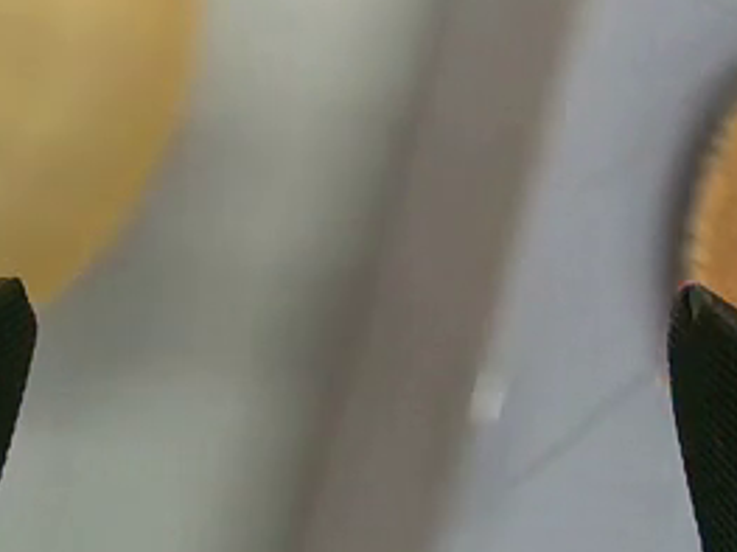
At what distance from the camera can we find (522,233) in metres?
0.241

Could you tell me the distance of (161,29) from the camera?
287mm

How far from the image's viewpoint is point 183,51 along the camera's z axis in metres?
0.286

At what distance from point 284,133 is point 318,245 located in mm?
36

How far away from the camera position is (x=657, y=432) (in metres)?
0.419

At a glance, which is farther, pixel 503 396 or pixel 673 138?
pixel 673 138

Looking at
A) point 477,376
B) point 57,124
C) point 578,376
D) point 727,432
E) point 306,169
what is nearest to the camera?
point 727,432

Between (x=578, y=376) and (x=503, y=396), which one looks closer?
(x=503, y=396)

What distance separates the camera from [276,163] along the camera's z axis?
0.327 m

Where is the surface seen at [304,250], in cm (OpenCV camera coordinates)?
(-1.9, -0.8, 33.6)

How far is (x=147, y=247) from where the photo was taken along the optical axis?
31.1cm

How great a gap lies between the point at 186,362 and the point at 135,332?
0.018 m

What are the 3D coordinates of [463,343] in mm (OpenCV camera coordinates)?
(21, 14, 245)

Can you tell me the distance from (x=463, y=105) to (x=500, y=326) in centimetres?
9.0

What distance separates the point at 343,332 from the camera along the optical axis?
0.348 metres

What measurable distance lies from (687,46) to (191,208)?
0.202 metres

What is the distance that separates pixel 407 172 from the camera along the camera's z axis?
1.118ft

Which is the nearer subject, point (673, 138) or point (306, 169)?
point (306, 169)

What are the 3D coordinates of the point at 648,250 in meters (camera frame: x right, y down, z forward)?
(0.103, -0.010, 0.405)

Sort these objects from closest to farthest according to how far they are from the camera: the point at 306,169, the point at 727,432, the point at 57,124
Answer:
the point at 727,432 → the point at 57,124 → the point at 306,169

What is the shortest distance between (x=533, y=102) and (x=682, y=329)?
0.378 ft

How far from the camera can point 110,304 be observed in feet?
1.011

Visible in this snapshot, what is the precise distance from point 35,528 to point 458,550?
0.128 m
